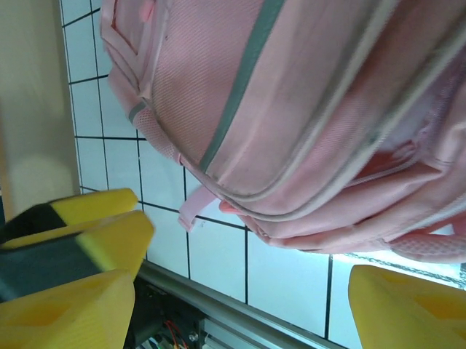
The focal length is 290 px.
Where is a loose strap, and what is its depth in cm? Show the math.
Pixel: (195, 207)
Opposite edges: (185, 200), (200, 212)
Size in pixels = sqrt((200 - 185)**2 + (212 - 200)**2) = 19 px
True size ~ 2.6 cm
Distance from the camera = focal length * true size / size in pixels = 290 * 2.6 / 19 = 39.7 cm
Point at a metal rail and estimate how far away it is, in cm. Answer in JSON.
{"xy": [219, 309], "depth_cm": 38.5}
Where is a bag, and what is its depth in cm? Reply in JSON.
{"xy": [291, 109], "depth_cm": 15.4}
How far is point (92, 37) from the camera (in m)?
0.468
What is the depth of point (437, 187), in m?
0.154
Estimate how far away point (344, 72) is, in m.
0.127
